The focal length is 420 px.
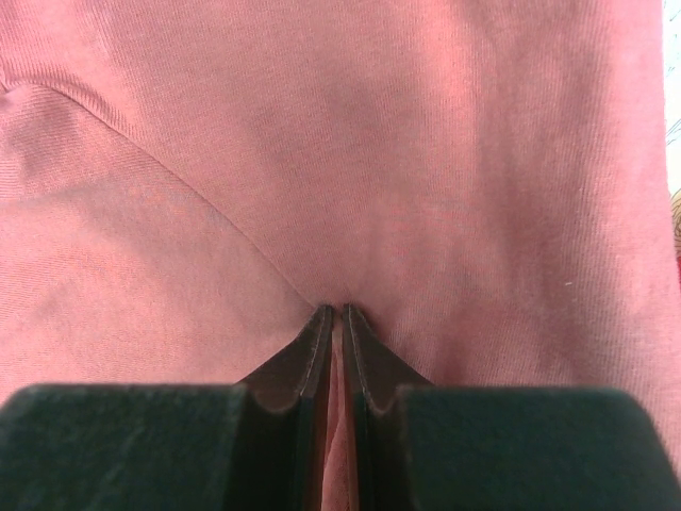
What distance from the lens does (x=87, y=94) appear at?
0.115 metres

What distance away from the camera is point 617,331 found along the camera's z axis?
0.105 meters

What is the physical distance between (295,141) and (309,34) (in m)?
0.028

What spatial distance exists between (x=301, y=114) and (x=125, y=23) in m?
0.051

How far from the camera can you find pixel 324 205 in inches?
4.94

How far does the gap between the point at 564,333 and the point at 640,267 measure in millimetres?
25

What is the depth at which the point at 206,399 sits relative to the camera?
0.033 metres

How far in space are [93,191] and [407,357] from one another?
0.108 m

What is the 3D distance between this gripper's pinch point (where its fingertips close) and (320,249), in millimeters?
30

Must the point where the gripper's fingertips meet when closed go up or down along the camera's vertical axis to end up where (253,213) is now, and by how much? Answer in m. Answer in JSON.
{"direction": "up", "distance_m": 0.033}

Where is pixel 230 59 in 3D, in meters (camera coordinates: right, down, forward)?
(-0.030, -0.054, 0.112)

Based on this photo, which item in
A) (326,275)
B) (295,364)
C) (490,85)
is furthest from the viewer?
(326,275)

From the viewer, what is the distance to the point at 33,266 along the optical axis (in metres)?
0.127

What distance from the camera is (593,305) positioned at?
10.6 cm

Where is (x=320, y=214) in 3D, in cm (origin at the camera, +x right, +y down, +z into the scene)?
(-0.6, -1.4, 12.6)

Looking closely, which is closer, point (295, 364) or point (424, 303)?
point (295, 364)

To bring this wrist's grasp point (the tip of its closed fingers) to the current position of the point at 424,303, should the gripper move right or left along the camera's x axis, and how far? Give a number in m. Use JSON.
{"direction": "right", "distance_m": 0.027}

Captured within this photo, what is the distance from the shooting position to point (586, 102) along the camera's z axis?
0.099m

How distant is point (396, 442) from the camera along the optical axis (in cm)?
3.1

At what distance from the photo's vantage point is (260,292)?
0.136 metres

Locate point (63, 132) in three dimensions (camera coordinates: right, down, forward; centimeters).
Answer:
(-7.9, -3.6, 11.7)

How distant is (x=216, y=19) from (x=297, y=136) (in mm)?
36

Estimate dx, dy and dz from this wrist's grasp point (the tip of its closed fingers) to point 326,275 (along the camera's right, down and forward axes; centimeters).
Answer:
(-0.3, -1.4, -1.5)

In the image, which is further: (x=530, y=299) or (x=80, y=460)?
(x=530, y=299)

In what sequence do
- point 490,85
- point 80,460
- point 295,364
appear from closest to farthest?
point 80,460, point 295,364, point 490,85

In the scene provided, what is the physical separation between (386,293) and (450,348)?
1.03 inches

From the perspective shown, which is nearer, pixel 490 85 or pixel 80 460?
pixel 80 460
